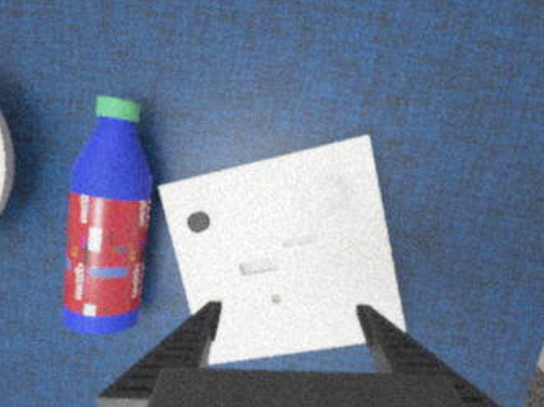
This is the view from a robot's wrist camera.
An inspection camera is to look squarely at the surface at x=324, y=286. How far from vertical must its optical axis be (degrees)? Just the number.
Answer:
0
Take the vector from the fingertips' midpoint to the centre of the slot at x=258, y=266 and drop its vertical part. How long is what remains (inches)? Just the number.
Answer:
1.5
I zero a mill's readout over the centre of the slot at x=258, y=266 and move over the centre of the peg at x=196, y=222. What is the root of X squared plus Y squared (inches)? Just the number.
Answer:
2.3
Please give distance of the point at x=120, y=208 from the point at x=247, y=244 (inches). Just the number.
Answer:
3.9
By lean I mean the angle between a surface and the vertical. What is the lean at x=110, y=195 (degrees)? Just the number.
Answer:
61
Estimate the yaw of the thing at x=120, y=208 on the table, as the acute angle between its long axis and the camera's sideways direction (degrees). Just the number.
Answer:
81
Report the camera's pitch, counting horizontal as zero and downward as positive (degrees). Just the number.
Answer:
81
